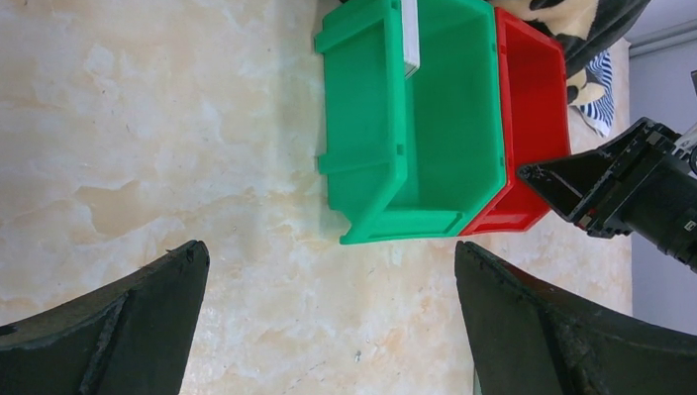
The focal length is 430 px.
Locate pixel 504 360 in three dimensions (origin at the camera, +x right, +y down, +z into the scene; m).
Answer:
(0.039, 0.041, 0.108)

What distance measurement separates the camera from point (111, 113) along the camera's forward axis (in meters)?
0.22

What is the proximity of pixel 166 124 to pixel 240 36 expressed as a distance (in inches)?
3.15

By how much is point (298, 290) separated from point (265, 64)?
155 millimetres

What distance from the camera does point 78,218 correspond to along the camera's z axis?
0.684 ft

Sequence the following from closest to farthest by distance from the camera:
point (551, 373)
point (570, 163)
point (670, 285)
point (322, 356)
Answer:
point (551, 373) → point (322, 356) → point (570, 163) → point (670, 285)

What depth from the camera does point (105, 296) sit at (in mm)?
92

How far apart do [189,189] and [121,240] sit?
0.05m

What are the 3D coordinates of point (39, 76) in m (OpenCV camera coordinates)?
(-0.152, -0.060, 0.202)

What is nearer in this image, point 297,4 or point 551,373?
point 551,373

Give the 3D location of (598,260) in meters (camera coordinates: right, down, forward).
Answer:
(0.362, 0.092, 0.633)

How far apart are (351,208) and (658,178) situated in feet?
0.78

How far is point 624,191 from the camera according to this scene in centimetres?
33.9

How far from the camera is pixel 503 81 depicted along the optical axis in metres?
0.34

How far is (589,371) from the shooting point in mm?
74

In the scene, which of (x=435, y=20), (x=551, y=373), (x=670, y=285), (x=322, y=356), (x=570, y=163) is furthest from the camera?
(x=670, y=285)

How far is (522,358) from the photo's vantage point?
0.323ft

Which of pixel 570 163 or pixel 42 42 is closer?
pixel 42 42

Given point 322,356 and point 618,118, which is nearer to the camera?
point 322,356

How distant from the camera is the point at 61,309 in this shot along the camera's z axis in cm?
8.6

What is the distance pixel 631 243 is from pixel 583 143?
0.24m

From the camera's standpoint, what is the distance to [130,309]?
0.295 ft

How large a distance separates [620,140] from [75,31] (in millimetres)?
386
